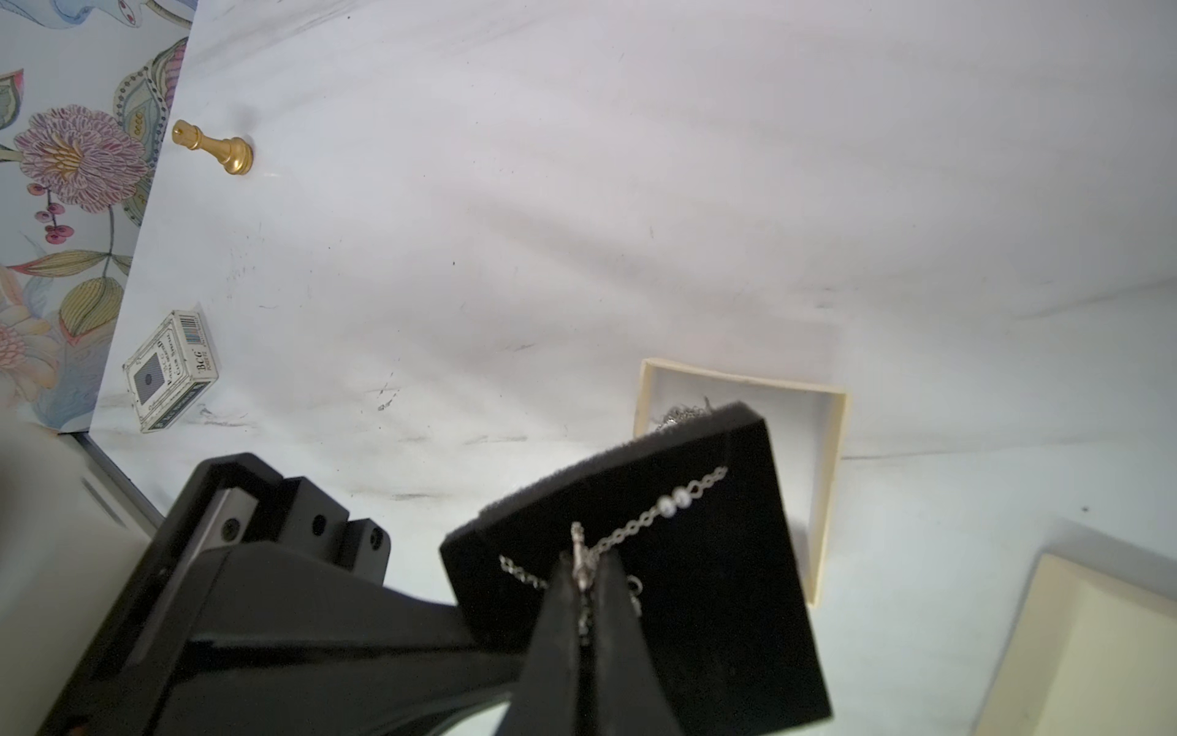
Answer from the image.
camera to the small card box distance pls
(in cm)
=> The camera is 35.5 cm from the small card box.
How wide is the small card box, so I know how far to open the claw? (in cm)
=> 9.4 cm
